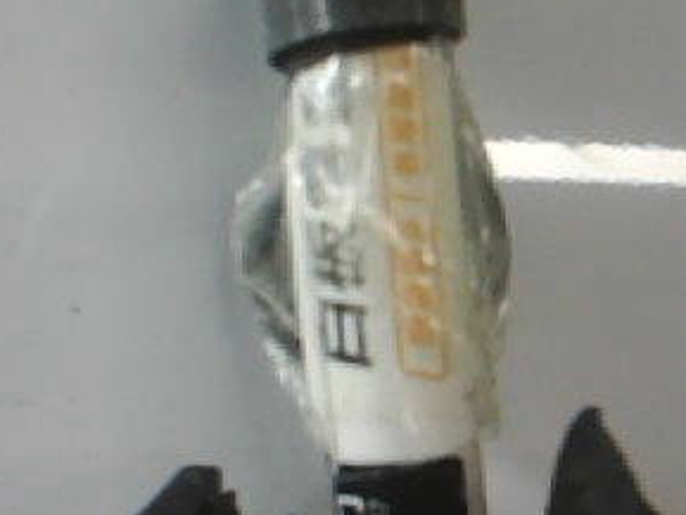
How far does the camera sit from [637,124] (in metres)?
0.139

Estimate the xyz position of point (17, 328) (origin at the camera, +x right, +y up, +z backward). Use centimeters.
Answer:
(-3.7, -0.8, -13.4)

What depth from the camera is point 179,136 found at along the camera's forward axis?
0.443ft

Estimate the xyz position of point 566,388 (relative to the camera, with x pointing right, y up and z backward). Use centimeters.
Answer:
(2.7, -1.6, -13.9)

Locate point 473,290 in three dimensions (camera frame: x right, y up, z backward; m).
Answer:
(0.013, -0.003, -0.115)

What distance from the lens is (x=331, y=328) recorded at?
0.114 metres

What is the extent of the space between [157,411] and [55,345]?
1.4cm

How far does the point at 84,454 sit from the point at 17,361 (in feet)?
0.042

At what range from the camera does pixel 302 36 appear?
114mm

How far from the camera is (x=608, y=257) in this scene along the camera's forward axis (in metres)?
0.139

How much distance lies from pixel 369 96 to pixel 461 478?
3.8cm

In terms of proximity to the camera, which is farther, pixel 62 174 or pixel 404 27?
pixel 62 174

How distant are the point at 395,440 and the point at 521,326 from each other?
0.033 meters

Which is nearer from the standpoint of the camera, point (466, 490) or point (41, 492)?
point (466, 490)

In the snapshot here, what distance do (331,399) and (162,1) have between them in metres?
0.051

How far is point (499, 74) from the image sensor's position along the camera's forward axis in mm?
137

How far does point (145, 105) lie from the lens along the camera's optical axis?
13.5 centimetres

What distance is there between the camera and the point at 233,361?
13.6 cm

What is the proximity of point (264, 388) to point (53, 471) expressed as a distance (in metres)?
0.025

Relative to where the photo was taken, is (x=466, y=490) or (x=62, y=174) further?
(x=62, y=174)

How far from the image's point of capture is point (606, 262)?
0.139 metres
